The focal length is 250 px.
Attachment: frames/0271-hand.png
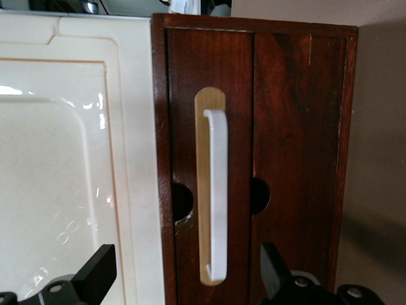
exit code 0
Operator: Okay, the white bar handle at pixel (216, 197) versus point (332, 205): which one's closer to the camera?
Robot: The white bar handle at pixel (216, 197)
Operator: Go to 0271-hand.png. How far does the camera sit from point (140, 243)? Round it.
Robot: 24 centimeters
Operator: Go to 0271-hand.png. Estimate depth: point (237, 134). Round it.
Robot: 24 centimeters
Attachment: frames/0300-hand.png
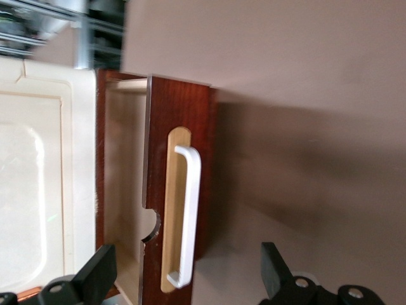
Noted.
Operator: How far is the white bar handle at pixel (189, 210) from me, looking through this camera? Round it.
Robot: 26 centimeters
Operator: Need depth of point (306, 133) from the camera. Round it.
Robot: 30 centimeters
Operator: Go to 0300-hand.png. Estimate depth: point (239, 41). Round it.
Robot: 37 centimeters
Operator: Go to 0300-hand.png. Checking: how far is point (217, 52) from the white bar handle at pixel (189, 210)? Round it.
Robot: 28 centimeters
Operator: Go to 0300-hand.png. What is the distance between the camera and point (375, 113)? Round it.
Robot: 24 centimeters
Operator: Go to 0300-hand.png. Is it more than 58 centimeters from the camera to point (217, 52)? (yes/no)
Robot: No
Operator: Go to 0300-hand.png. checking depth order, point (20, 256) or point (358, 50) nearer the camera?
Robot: Point (358, 50)
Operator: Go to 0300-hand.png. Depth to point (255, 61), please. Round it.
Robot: 35 centimeters
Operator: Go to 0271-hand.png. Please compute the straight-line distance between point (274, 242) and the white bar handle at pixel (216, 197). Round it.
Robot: 10 centimeters
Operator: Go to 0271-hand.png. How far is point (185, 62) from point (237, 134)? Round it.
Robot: 8 centimeters
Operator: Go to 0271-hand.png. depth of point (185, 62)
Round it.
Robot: 21 centimeters
